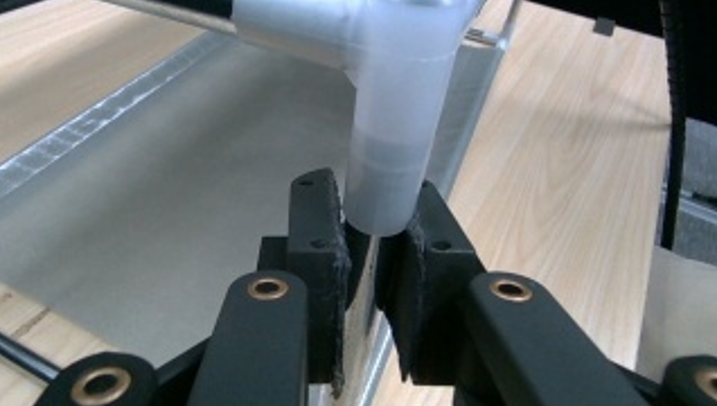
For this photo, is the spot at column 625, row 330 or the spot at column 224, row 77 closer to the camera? The spot at column 625, row 330.
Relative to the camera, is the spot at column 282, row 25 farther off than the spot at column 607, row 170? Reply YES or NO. NO.
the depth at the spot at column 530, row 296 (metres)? 0.073 m.
